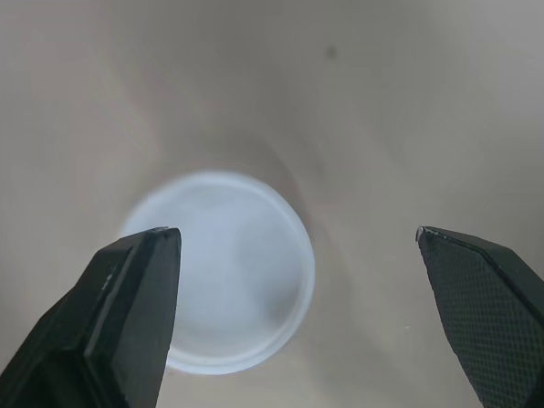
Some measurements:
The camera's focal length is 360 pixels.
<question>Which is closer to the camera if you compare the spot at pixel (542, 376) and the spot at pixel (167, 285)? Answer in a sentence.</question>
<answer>The spot at pixel (542, 376) is nearer.</answer>
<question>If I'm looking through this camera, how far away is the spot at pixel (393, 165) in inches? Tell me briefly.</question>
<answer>Maybe 5.4 inches.</answer>
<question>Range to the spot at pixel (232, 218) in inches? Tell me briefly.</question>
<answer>Somewhere near 5.2 inches.</answer>
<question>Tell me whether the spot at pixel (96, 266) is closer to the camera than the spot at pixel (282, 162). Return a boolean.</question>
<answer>true</answer>
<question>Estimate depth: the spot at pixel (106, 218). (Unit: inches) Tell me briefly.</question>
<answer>Close to 5.1 inches.</answer>
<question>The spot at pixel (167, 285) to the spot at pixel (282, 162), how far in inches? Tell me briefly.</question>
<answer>About 2.6 inches, straight-line.</answer>
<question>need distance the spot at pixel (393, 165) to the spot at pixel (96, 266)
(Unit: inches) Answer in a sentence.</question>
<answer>I'd say 4.3 inches.</answer>
